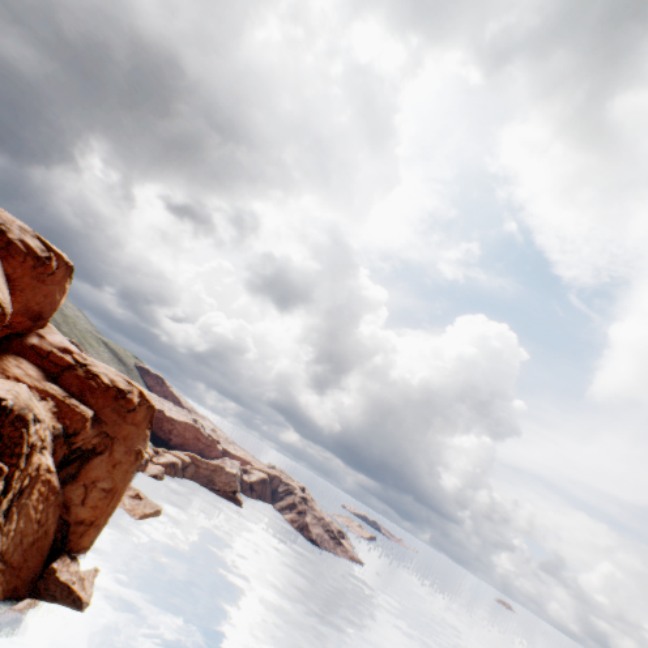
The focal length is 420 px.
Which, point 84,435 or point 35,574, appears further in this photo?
point 84,435

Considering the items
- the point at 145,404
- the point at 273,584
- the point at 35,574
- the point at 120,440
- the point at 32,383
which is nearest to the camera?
the point at 35,574

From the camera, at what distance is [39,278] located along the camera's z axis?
45.5m

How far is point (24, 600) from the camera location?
3961 cm

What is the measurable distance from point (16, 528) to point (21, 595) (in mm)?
6285

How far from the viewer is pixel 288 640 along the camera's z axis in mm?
59774

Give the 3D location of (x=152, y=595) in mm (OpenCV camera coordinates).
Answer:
(-20782, 33312, 51959)

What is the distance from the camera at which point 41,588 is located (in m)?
40.9

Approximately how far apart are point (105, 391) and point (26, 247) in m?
18.3

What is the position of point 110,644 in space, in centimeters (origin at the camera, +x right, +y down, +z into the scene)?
(-1984, 3019, 4000)

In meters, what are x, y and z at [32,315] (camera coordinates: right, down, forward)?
(-31.21, -0.75, 47.48)

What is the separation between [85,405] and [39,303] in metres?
12.5

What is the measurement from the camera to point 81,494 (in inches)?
1982

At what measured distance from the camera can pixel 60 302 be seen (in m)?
51.0

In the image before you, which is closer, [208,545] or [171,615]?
[171,615]

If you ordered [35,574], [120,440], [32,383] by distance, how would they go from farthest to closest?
[120,440] > [32,383] > [35,574]

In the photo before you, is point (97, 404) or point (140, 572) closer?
point (97, 404)

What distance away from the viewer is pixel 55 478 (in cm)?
4413

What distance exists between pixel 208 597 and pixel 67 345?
39.3 meters

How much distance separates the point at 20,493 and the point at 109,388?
15.9m

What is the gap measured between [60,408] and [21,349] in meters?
7.84

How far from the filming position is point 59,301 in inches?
1984

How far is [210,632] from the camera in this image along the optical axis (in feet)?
167
